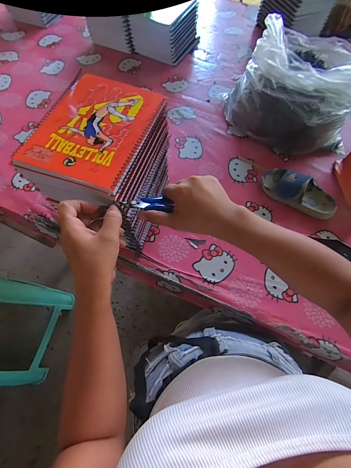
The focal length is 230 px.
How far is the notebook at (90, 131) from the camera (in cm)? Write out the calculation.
Edges: (12, 158), (166, 158)
Actual span: about 22.8 cm
Span in pixels = 166 - 12 = 154 px
Distance from the camera = focal length * actual span / span in pixels = 230 * 22.8 / 154 = 34.1 cm
